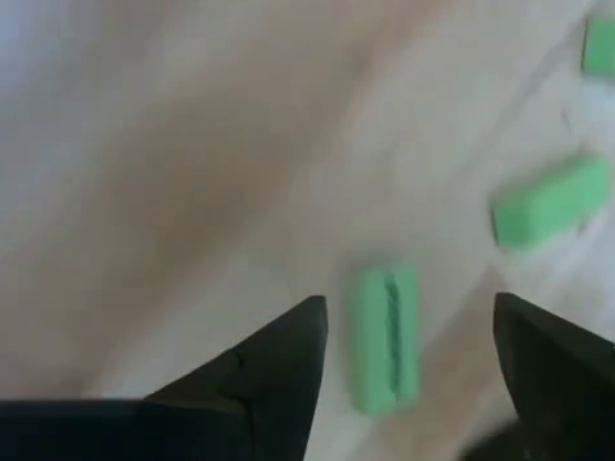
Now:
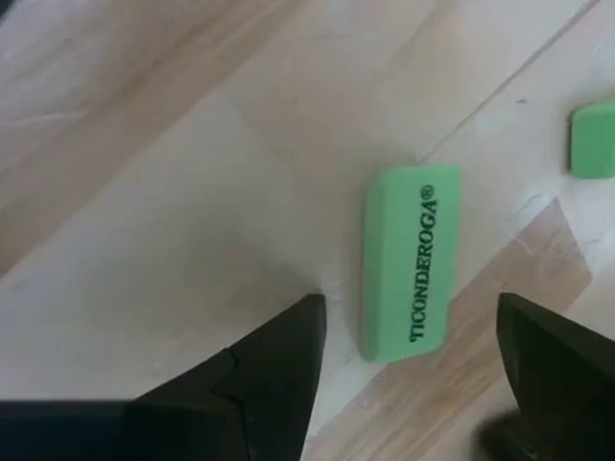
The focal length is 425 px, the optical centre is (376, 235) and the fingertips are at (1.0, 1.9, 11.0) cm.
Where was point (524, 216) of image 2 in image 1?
[470, 282]
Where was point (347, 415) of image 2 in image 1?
[350, 459]
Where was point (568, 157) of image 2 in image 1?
[495, 235]
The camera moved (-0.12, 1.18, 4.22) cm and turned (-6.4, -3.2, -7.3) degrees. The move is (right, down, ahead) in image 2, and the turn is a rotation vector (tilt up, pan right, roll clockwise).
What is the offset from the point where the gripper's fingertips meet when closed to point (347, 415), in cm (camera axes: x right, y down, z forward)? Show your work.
Match in image 1: (350, 459)
Lens distortion: small
Corrected for the turn = (350, 459) rotated by (6.4, 3.2, 7.3) degrees = (351, 398)
Disparity in y = 398 - 415 = -17 px
Pixels from centre = 398 - 235 = 163 px
Depth = (focal length * move down - pixels from centre * move ahead) / disparity = (425 * 1.18 - 163 * 4.22) / (-17) = (501.5 - 687.86) / (-17) = -186.36 / (-17) = 11.0 cm
Right of the camera = (x - centre x) * depth / focal length = (347 - 376) * 11.0 / 425 = -0.8 cm
Down from the camera = (y - centre y) * depth / focal length = (415 - 235) * 11.0 / 425 = 4.7 cm
From the fingertips = (right, down, depth) - fingertips = (-0.8, 4.7, 11.0) - (1.0, 1.9, 11.0) = (-1.8, 2.8, 0.0) cm
Would closing now pinch that exact spot? no
